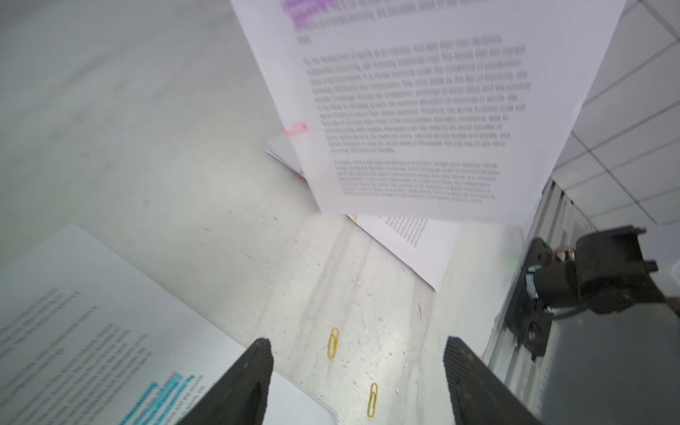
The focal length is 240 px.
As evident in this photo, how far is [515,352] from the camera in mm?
339

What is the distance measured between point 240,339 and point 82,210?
0.596 feet

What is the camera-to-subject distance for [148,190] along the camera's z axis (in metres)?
0.24

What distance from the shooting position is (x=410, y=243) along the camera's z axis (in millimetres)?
339

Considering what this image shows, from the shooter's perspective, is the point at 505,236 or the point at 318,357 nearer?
the point at 318,357

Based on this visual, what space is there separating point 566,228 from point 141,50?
76.8cm

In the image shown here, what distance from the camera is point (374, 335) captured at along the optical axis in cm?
27.4

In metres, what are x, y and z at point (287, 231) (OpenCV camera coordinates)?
(-0.075, 0.020, 0.280)

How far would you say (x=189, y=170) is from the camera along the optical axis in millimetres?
264

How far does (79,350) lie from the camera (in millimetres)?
185

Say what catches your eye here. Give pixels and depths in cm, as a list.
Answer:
- blue-highlighted document (92,330): 19.1 cm
- pink paperclip (296,129): 19.9 cm

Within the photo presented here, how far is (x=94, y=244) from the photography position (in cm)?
21.1

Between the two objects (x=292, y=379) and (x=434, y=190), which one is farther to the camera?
(x=292, y=379)

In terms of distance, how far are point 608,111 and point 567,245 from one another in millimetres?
242

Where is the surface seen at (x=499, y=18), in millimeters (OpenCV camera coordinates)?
(73, -91, 119)

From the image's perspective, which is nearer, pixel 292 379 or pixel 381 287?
pixel 292 379

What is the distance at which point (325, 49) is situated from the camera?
14.7cm

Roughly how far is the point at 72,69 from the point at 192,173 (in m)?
0.16
